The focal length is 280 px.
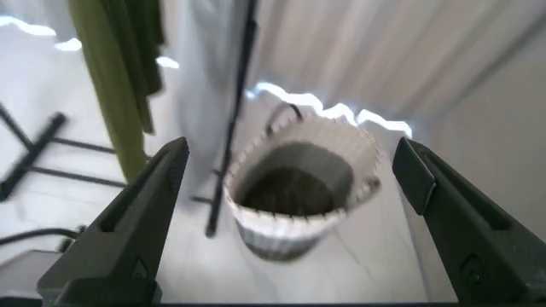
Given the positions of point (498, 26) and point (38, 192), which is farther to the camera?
point (498, 26)

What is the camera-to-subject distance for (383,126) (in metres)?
1.668

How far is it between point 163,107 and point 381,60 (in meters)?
1.088

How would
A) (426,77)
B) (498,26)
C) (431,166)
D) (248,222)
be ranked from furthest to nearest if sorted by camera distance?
(426,77) > (498,26) > (248,222) > (431,166)

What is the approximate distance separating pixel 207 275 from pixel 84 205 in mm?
522

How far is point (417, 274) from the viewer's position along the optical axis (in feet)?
3.810

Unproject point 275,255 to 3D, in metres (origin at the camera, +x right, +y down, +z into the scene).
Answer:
(0.014, 0.353, 0.951)

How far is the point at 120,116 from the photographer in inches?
21.90

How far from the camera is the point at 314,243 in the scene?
0.894 metres

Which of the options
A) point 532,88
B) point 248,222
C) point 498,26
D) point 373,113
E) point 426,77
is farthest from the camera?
point 373,113

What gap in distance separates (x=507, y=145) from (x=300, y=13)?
968mm

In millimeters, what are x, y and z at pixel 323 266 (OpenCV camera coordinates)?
(204, 445, 1079)

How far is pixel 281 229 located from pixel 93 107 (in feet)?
3.529

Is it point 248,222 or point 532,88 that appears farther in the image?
point 532,88

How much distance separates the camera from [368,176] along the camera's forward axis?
810 millimetres

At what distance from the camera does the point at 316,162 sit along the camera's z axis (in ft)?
3.505

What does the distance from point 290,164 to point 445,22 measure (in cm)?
89.8

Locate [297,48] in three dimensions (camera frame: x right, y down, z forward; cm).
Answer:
(12.6, -52.2, 136.4)

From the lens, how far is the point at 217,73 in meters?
0.516

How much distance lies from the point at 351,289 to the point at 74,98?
144.6 cm

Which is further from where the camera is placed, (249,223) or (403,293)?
(403,293)

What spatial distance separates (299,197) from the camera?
1163 mm

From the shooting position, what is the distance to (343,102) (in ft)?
5.248
